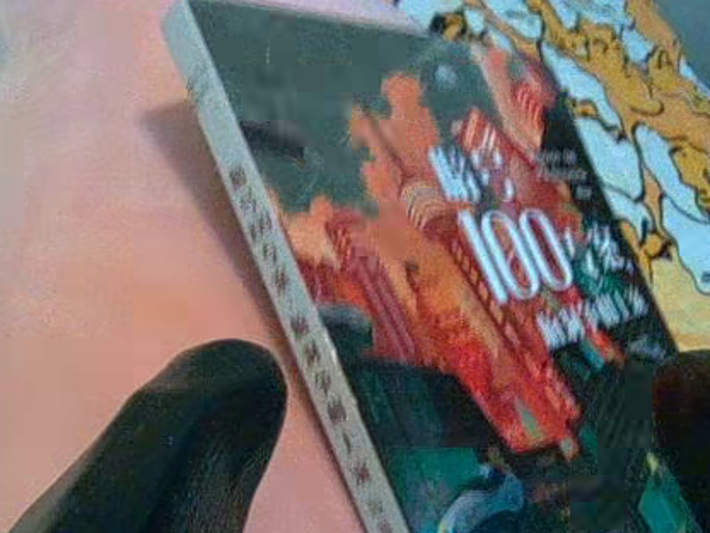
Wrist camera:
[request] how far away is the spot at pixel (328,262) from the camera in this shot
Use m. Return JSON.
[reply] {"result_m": 0.141}
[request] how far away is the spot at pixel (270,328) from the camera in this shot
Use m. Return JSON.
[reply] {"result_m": 0.144}
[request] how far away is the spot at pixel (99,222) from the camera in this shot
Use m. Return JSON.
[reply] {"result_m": 0.161}
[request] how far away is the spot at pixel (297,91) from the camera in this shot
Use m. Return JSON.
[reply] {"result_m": 0.159}
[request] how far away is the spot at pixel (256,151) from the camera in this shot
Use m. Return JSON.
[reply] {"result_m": 0.144}
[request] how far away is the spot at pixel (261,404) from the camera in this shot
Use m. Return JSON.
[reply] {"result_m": 0.093}
